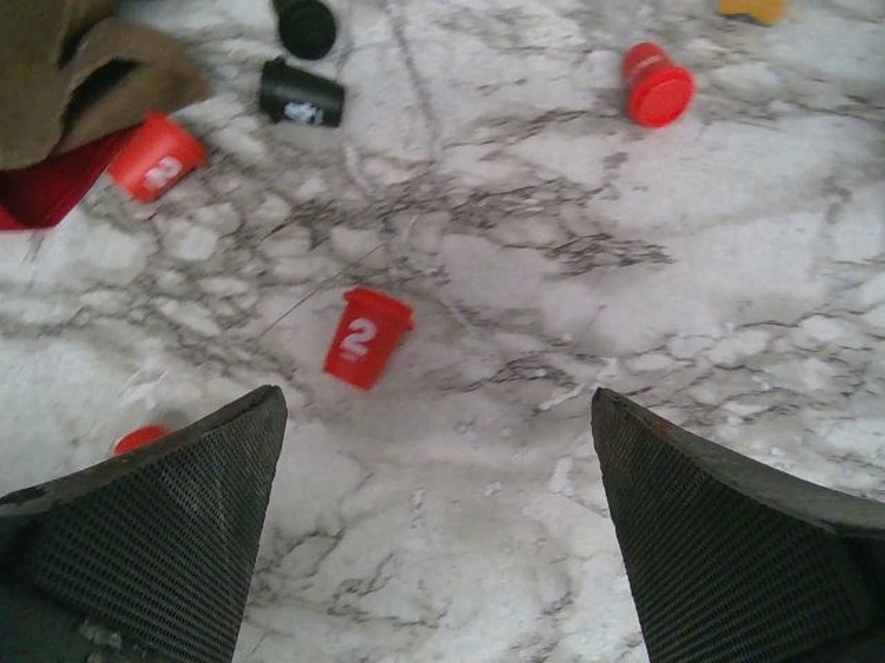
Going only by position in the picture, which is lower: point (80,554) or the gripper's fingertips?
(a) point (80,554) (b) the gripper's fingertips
(a) point (80,554)
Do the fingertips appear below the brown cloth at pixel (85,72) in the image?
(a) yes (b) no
(a) yes
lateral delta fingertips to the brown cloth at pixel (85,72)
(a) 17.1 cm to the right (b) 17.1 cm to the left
(b) 17.1 cm to the left
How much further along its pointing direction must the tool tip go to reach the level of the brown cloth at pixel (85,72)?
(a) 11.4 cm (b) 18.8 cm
(b) 18.8 cm
